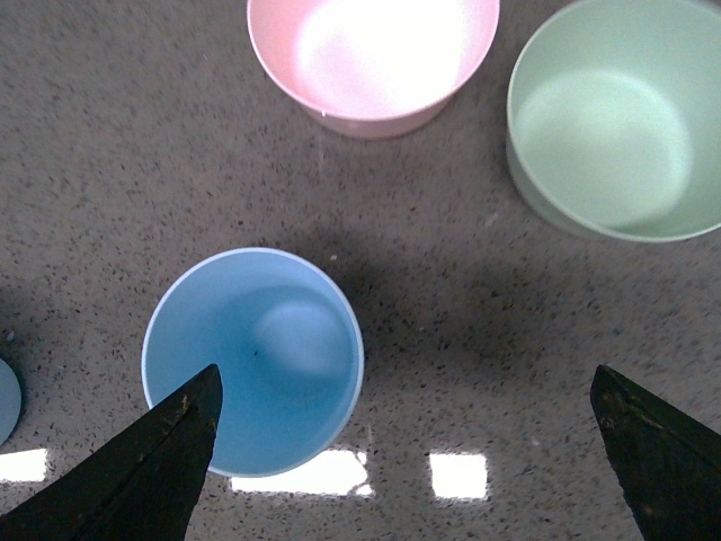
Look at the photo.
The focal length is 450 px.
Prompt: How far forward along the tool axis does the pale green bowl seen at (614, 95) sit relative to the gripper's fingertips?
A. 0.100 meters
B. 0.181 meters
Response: B.

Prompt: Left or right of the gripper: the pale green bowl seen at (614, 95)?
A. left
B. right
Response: B.

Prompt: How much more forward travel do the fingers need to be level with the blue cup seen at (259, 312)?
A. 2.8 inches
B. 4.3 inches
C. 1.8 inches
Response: B.

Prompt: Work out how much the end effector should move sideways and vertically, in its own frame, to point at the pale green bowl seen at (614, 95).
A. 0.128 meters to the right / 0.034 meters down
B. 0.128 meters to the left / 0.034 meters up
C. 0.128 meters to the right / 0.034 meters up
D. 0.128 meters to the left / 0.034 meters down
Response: C.

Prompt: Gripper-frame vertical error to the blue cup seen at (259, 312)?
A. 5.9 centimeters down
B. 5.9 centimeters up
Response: A.

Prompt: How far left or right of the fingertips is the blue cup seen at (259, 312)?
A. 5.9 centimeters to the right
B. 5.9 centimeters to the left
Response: B.

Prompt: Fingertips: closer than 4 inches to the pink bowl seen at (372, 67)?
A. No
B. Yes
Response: A.

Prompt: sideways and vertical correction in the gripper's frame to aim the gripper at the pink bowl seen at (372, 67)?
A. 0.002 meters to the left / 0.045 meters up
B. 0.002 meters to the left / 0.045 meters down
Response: A.

